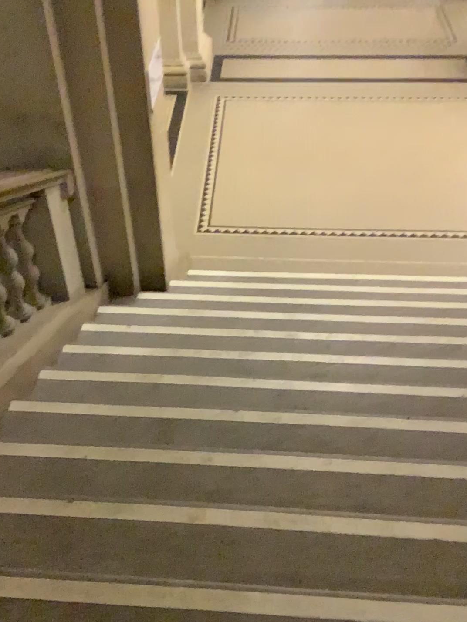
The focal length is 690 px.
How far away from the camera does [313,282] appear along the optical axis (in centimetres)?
473

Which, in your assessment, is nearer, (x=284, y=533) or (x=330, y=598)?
(x=330, y=598)

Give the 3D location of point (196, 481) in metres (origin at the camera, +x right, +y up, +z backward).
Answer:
(-0.12, -0.56, -2.25)

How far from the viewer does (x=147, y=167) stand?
4.00 metres

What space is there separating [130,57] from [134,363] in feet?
5.13

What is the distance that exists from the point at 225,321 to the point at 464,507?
2.03 meters

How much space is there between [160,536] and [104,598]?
323mm

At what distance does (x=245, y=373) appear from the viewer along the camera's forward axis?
10.5ft

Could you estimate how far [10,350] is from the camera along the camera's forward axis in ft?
9.61

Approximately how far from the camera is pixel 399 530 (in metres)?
2.00

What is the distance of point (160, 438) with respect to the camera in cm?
254

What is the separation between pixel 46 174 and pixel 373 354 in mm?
1795

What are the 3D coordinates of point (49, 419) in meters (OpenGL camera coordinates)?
(-0.71, -0.42, -2.65)

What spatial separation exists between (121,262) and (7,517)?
2.43 m

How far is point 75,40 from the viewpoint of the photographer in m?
3.31

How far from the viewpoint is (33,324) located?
3.28 m

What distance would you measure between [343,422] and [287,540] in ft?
2.73

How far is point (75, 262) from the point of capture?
3.86m

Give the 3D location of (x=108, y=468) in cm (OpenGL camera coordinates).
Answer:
(-42, -53, -232)
